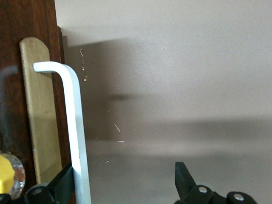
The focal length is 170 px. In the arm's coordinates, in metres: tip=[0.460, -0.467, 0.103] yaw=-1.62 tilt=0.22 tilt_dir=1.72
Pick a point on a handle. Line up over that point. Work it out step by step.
Handle: pixel (76, 127)
Going straight down, the gripper lands at: (145, 132)
Error right in the picture ≈ -0.031 m
Error up in the picture ≈ 0.048 m
Picture right, in the arm's axes = (cos(yaw), sin(yaw)) = (cos(-1.62), sin(-1.62)) = (-0.049, -0.999)
Picture up, in the arm's axes = (-sin(yaw), cos(yaw)) = (0.999, -0.049)
Move = error right × picture right + error up × picture up = -0.031 × (-0.049, -0.999) + 0.048 × (0.999, -0.049) = (0.049, 0.029) m
Target = tip + move = (0.460, -0.467) + (0.049, 0.029) = (0.509, -0.438) m
Distance to move = √(0.049² + 0.029²) = 0.057 m
Already lined up (within 0.02 m)? 0.057 ≥ 0.02, so no
